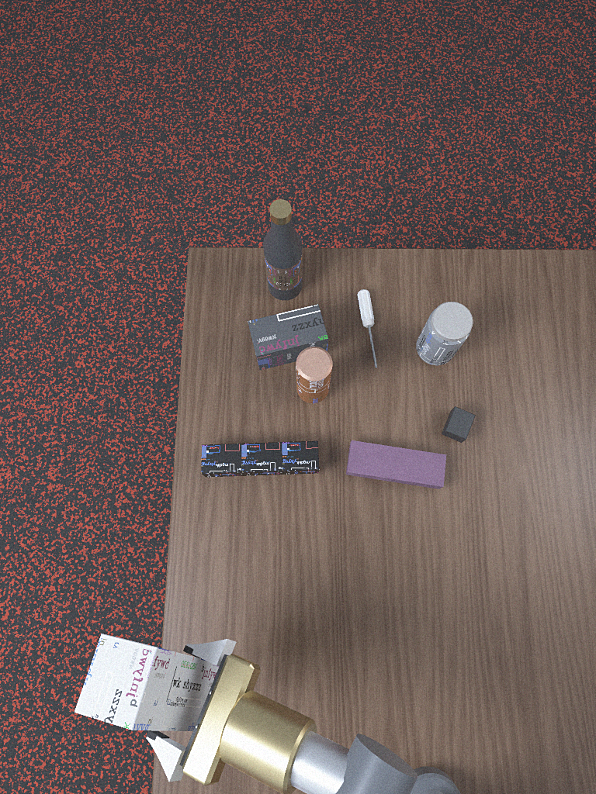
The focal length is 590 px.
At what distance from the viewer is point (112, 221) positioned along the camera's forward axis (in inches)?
75.09

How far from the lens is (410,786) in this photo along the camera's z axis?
0.534 meters

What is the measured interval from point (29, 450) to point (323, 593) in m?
1.165

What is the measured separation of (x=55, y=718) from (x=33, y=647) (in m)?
0.188

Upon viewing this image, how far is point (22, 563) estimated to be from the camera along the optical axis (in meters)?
1.620

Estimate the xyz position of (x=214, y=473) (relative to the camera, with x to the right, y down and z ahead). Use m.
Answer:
(-0.128, 0.117, 0.900)

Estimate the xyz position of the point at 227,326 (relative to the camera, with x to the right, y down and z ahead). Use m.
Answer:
(-0.121, -0.121, 1.008)

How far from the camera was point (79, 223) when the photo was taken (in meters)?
1.906

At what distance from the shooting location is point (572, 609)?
0.881 m

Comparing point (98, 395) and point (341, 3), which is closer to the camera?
point (98, 395)

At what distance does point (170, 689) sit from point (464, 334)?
0.608 m

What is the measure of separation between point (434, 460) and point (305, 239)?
116.2 cm

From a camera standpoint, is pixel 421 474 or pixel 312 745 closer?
pixel 312 745

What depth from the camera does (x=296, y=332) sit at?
0.926m

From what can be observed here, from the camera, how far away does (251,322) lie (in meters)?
0.931

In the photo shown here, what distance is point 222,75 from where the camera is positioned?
6.762 feet
